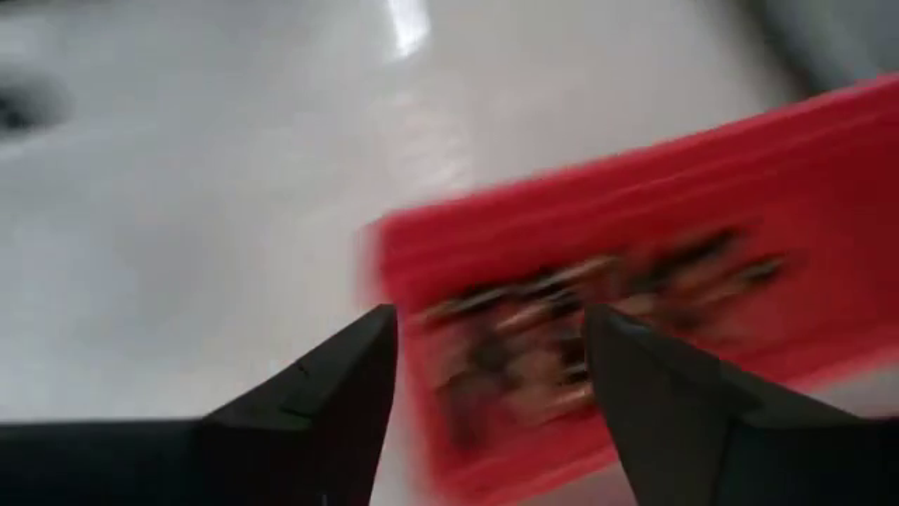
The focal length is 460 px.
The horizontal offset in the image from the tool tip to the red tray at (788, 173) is 17 cm right.
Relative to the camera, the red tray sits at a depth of 24 cm.
